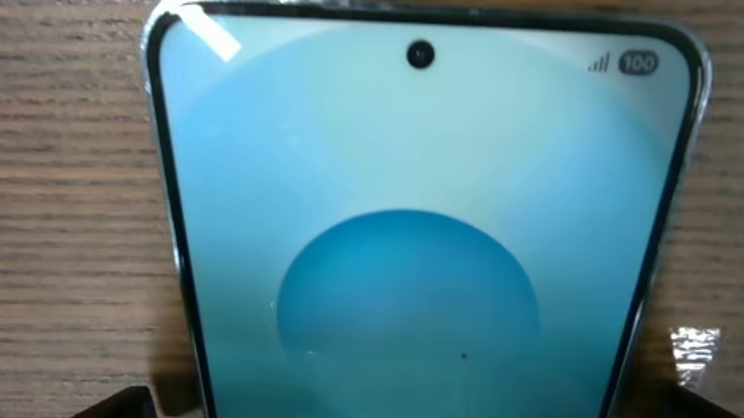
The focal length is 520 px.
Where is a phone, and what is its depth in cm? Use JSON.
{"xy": [421, 154], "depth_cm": 7.2}
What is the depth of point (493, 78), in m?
0.07
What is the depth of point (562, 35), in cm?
6.6
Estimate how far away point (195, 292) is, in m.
0.08
